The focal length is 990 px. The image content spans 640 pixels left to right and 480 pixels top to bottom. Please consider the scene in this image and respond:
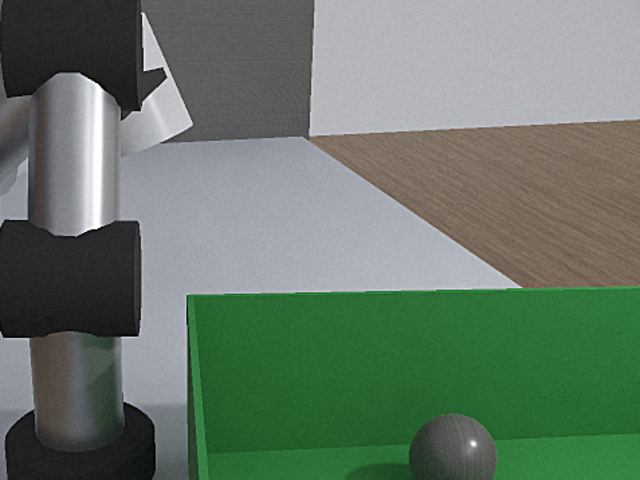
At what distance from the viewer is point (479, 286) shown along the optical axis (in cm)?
99.3

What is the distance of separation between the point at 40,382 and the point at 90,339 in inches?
1.77

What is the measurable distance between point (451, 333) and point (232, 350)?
14.9cm

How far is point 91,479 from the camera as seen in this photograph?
1.970 feet

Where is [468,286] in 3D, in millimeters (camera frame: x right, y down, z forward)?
(150, 47, 992)

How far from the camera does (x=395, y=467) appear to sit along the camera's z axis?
0.67 metres

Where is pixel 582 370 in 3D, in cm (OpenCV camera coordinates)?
(18.7, 9.3, 69.9)

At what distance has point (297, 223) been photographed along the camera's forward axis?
3.778ft

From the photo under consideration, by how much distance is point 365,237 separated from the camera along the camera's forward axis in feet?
3.65

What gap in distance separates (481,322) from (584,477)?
0.417ft

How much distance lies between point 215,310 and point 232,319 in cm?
1.3

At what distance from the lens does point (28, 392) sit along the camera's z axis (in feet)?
2.47

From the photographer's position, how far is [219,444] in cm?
67.5

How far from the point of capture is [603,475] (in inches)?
26.39

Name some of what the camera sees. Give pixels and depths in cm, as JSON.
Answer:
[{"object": "ball", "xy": [452, 457], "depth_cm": 60.4}]
